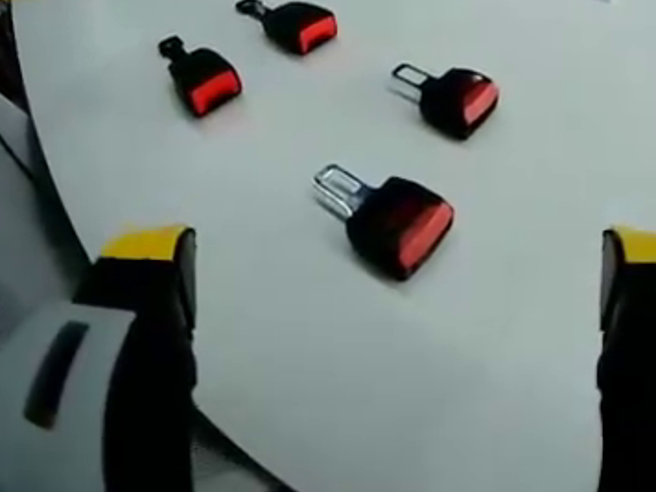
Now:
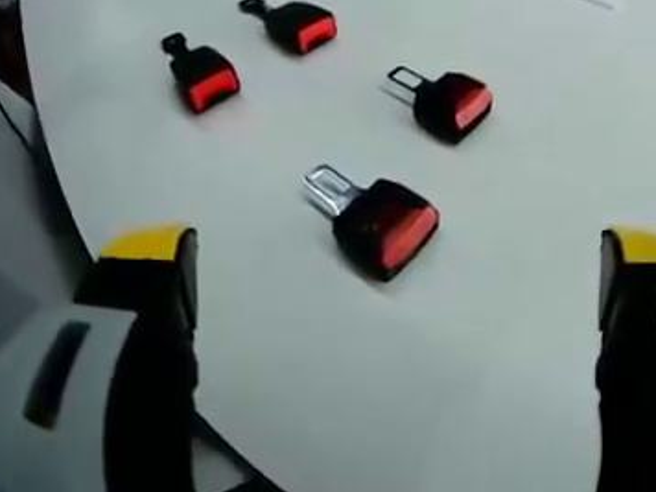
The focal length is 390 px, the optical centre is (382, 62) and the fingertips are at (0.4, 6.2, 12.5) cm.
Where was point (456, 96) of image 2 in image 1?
[462, 92]
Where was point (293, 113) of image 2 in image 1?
[298, 113]
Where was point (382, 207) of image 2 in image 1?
[396, 205]
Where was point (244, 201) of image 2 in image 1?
[251, 204]
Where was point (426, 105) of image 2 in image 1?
[432, 102]
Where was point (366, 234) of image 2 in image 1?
[382, 234]
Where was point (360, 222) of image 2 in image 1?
[375, 221]
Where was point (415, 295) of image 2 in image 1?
[427, 295]
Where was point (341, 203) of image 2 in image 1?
[353, 203]
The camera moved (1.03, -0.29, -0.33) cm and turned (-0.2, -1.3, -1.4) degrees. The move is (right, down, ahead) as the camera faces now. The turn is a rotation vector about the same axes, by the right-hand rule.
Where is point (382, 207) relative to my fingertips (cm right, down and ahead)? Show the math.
In image 1: (396, 205)
Lens distortion: small
With the camera's turn undone = (396, 205) rotated by (0.2, 1.3, 1.4) degrees = (401, 204)
Disparity in x = 401 - 382 = 19 px
Pixels from centre = 401 - 382 = 19 px
Depth = (focal length · move right - pixels from centre · move ahead) / disparity = (390 · 1.03 - 19 · (-0.33)) / 19 = (401.7 - (-6.27)) / 19 = 407.97 / 19 = 21.5 cm
Right of the camera ≈ 0.0 cm
Down from the camera ≈ 8.4 cm
From the fingertips = (right, down, depth) - fingertips = (0.0, 8.4, 21.5) - (0.4, 6.2, 12.5) = (-0.4, 2.2, 9.0) cm
If I closed now, would that point be between the fingertips? no
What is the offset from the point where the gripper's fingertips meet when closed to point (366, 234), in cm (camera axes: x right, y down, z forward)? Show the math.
In image 1: (382, 234)
Lens distortion: small
With the camera's turn undone = (382, 234) rotated by (0.2, 1.3, 1.4) degrees = (387, 232)
Disparity in x = 387 - 366 = 21 px
Pixels from centre = 387 - 382 = 5 px
Depth = (focal length · move right - pixels from centre · move ahead) / disparity = (390 · 1.03 - 5 · (-0.33)) / 21 = (401.7 - (-1.65)) / 21 = 403.35 / 21 = 19.2 cm
Right of the camera ≈ -0.9 cm
Down from the camera ≈ 9.1 cm
From the fingertips = (right, down, depth) - fingertips = (-0.9, 9.1, 19.2) - (0.4, 6.2, 12.5) = (-1.3, 2.9, 6.7) cm
If I closed now, would that point be between the fingertips? no
